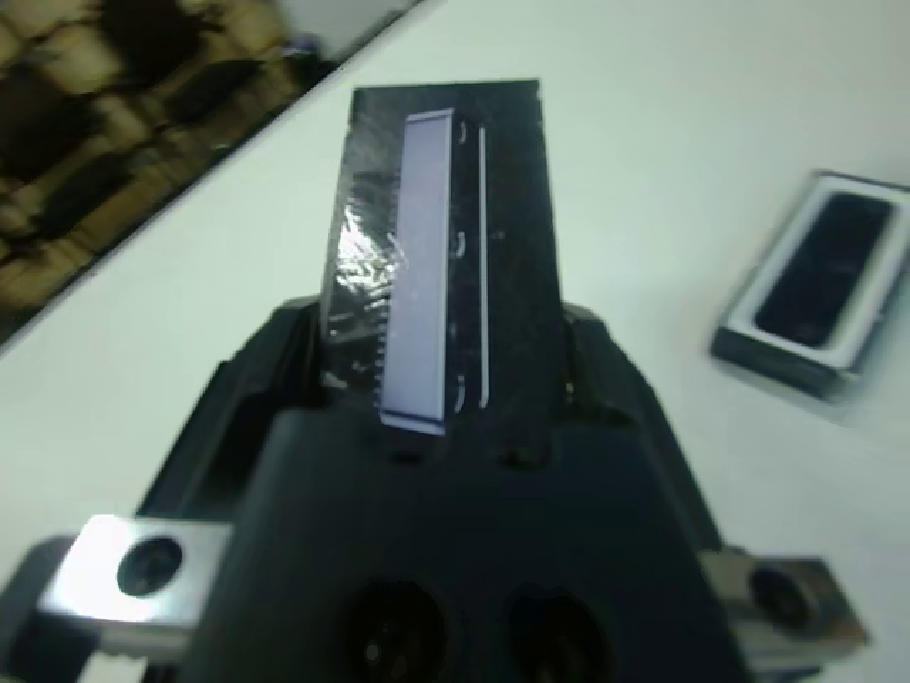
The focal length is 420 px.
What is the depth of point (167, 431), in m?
0.297
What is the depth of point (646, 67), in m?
0.325
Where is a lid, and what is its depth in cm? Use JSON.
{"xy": [442, 271], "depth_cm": 9.5}
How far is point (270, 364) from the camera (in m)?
0.082
